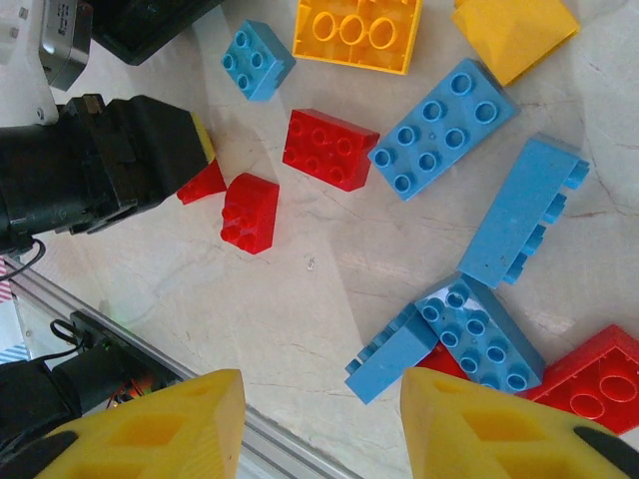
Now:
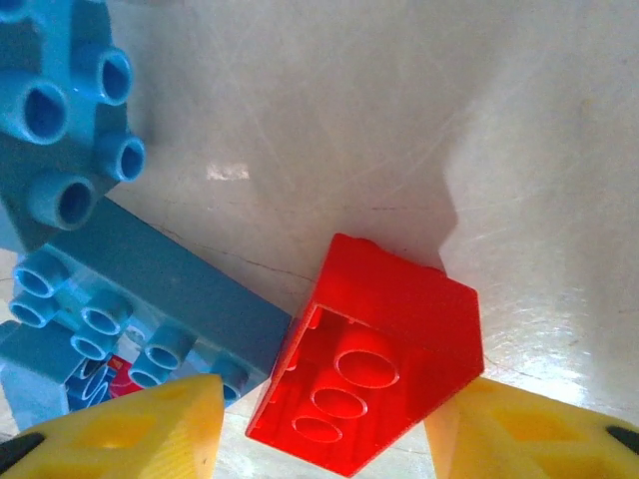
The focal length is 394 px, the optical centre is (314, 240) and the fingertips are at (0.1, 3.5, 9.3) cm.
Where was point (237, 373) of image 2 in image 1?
[524, 372]
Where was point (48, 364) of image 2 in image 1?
[426, 339]
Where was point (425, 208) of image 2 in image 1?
out of view
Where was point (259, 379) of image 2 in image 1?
[536, 380]
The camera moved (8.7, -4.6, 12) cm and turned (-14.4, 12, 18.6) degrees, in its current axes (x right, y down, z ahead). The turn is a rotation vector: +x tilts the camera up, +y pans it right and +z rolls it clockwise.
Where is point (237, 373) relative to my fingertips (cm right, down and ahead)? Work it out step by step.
Same point in image 1: (524, 372)
Lens distortion: small
With the camera's turn undone = (524, 372) rotated by (14.4, -12, -18.6) degrees = (436, 211)
Parallax in x = 436 − 237 = 199 px
Pixels from centre = 436 − 314 = 122 px
Depth = (focal length × move right − pixels from centre × move ahead) / parallax = (394 × 8.7 − 122 × 12) / 199 = (3427.8 − 1464) / 199 = 1963.8 / 199 = 9.9 cm
Right of the camera = (x − centre x) × depth / focal length = (237 − 314) × 9.9 / 394 = -1.9 cm
Down from the camera = (y − centre y) × depth / focal length = (373 − 240) × 9.9 / 394 = 3.3 cm
From the fingertips = (right, down, depth) − fingertips = (-1.9, 3.3, 9.9) − (0.1, 3.5, 9.3) = (-2.0, -0.2, 0.6) cm
Between the fingers? maybe
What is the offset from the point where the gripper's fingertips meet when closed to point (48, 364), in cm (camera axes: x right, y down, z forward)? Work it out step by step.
Same point in image 1: (426, 339)
Lens distortion: small
With the camera's turn undone = (426, 339) rotated by (14.4, -12, -18.6) degrees = (349, 212)
Parallax in x = 349 − 48 = 301 px
Pixels from centre = 349 − 314 = 35 px
Depth = (focal length × move right − pixels from centre × move ahead) / parallax = (394 × 8.7 − 35 × 12) / 301 = (3427.8 − 420) / 301 = 3007.8 / 301 = 10.0 cm
Right of the camera ≈ -6.9 cm
Down from the camera ≈ 3.2 cm
From the fingertips = (right, down, depth) − fingertips = (-6.9, 3.2, 10.0) − (0.1, 3.5, 9.3) = (-7.0, -0.3, 0.7) cm
Between the fingers? no
